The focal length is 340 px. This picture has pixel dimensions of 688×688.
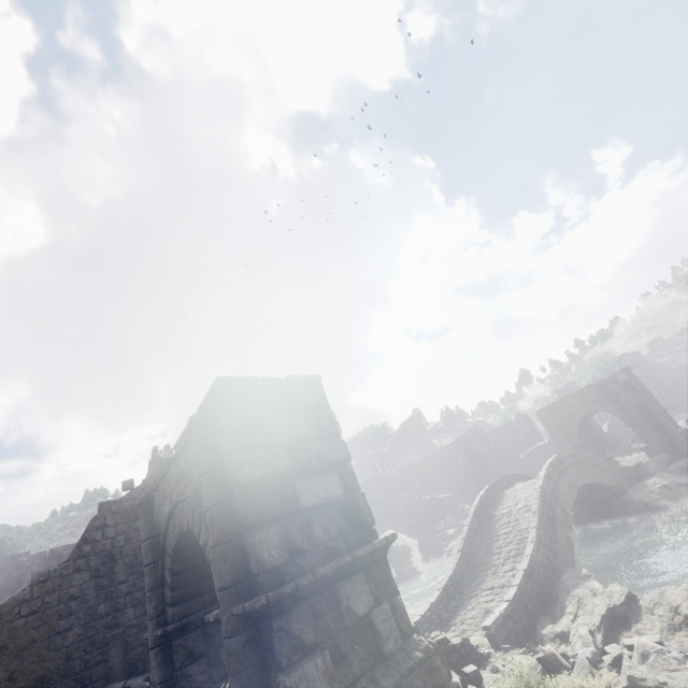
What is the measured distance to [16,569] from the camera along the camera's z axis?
24859 mm

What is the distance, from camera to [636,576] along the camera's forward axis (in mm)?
13938

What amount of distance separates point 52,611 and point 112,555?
205 cm

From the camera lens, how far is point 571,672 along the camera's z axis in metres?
6.41

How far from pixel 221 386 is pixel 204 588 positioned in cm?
637

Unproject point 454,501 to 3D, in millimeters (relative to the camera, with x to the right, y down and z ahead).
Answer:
(12402, 17726, 38719)

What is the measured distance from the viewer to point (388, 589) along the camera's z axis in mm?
6301

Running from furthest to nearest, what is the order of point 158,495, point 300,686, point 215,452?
point 158,495
point 215,452
point 300,686

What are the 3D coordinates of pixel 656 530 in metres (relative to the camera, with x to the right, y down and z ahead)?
(15.02, 8.97, 16.55)

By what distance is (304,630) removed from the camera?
17.0 ft

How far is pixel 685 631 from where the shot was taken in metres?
7.28

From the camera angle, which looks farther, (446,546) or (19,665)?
(446,546)

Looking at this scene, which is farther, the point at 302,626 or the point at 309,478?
the point at 309,478

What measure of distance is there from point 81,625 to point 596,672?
49.2 feet

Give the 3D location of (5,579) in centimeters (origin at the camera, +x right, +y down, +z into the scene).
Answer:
(-2391, 1669, 2433)

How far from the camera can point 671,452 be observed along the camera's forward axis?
78.1ft

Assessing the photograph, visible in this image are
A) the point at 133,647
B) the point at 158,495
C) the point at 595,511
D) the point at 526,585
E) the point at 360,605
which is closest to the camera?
the point at 360,605

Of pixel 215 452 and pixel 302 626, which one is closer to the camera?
pixel 302 626

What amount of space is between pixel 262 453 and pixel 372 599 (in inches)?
124

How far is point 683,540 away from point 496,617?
1303cm

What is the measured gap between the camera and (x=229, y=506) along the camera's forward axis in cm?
618

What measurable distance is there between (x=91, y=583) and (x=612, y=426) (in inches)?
1966

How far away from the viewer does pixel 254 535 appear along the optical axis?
18.1 feet
